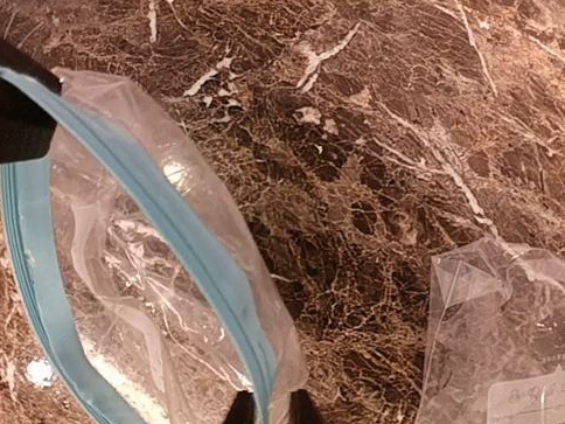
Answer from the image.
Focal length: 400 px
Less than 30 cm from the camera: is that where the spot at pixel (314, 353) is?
Yes
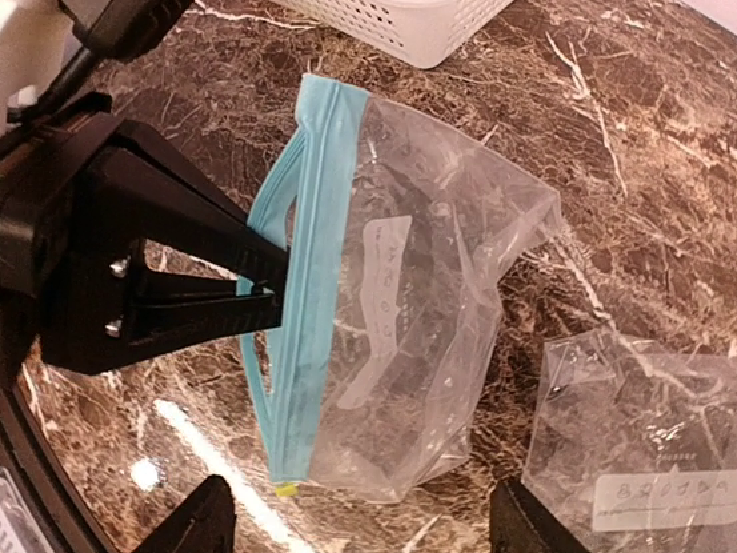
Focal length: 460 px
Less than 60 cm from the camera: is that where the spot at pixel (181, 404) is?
Yes
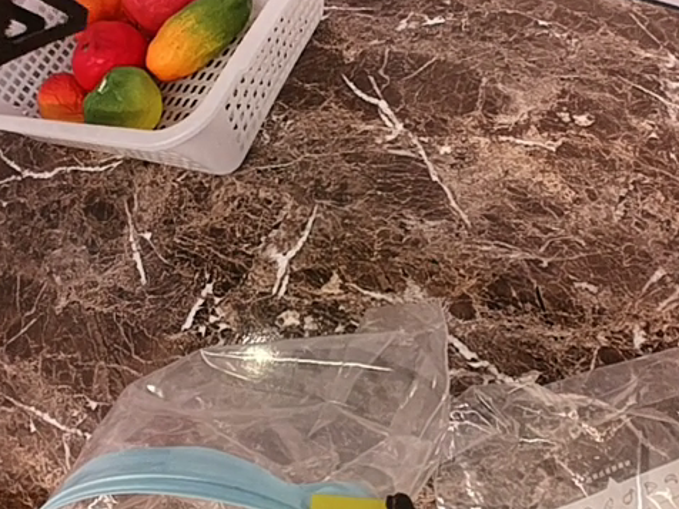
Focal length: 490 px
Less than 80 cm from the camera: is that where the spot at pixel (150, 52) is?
Yes
